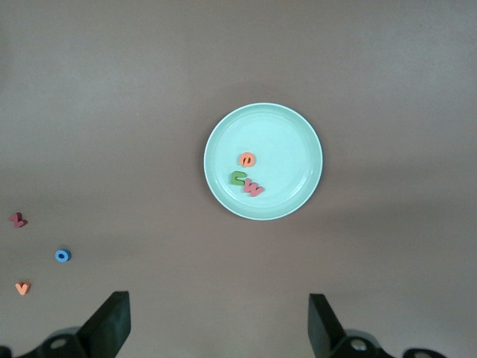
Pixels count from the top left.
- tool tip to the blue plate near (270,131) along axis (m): 0.367
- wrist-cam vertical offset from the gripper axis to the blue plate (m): up 0.117
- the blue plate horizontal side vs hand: right
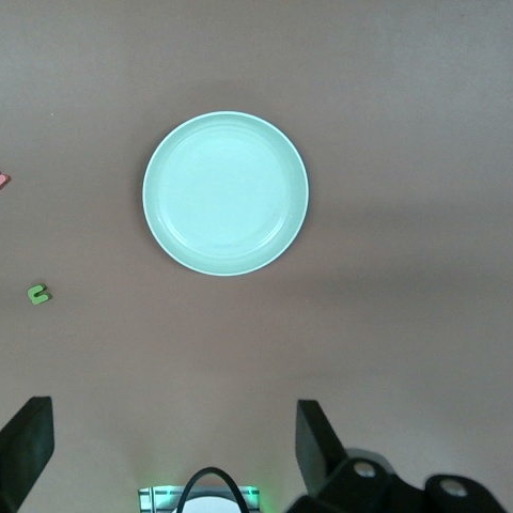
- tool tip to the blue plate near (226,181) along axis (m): 0.363
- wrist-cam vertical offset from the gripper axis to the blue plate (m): up 0.114
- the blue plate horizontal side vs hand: right
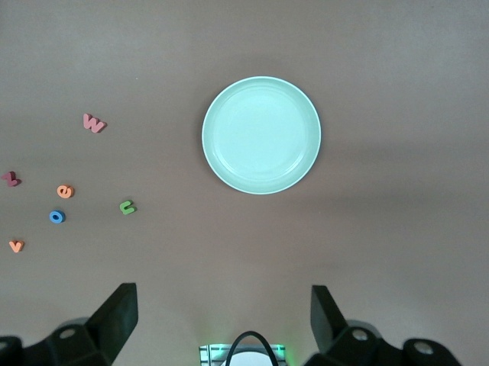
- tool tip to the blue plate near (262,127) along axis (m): 0.361
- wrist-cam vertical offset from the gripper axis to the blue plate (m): up 0.116
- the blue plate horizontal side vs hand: right
